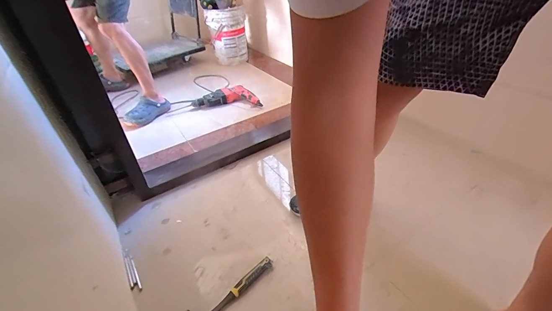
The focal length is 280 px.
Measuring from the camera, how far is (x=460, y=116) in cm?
105.9

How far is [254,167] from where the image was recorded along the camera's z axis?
121.4cm

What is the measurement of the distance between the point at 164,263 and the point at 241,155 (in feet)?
1.78

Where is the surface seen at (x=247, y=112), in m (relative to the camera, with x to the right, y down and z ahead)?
(-0.165, -0.248, 1.634)

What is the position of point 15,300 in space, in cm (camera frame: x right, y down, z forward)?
(-88.8, 49.4, 95.4)

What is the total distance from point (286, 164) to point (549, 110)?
3.196 ft

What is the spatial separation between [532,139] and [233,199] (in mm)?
1105

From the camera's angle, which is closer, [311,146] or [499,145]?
[311,146]

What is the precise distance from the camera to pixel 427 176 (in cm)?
105.4

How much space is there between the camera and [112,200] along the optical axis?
1.10 metres

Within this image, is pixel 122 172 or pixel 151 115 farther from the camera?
pixel 151 115

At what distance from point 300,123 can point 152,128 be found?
139.1 centimetres

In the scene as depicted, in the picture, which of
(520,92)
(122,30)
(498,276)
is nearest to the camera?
(498,276)

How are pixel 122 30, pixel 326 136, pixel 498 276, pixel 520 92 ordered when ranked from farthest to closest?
pixel 122 30, pixel 520 92, pixel 498 276, pixel 326 136

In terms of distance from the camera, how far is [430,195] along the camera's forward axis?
1034 millimetres

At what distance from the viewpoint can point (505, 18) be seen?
440 mm

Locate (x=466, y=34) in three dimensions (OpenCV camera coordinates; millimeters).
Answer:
(320, -203, 471)

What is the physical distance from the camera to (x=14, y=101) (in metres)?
0.64

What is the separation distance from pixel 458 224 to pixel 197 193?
3.169 ft

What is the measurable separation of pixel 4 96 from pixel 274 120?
1.02 metres

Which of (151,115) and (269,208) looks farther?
(151,115)

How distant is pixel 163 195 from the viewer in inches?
43.38

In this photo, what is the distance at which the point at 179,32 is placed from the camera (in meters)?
2.03
